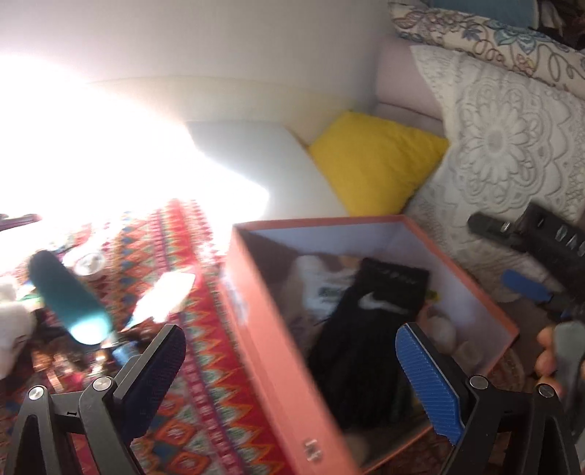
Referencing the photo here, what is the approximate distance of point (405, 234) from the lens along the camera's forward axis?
402 mm

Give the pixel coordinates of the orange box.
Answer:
[263, 329]

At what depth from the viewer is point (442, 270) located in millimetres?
333

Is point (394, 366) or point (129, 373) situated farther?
point (394, 366)

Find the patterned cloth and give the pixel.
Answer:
[205,402]

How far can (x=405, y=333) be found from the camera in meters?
0.091

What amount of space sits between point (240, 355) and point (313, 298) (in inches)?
4.56

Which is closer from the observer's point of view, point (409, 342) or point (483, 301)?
point (409, 342)

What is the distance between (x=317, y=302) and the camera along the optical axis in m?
0.274

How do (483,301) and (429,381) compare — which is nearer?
(429,381)

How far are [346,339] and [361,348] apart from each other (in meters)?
0.020

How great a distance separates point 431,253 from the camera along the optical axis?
1.157 ft

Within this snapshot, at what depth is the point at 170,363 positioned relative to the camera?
3.10 inches

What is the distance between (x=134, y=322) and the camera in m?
0.246

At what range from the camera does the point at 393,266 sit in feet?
0.987

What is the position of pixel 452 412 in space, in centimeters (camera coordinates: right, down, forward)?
(5.1, 5.5, 4.7)

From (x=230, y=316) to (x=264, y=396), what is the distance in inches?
4.50

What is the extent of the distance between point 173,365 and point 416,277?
29.7cm

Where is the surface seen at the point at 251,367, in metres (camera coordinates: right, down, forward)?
(-0.050, 0.141, 0.234)
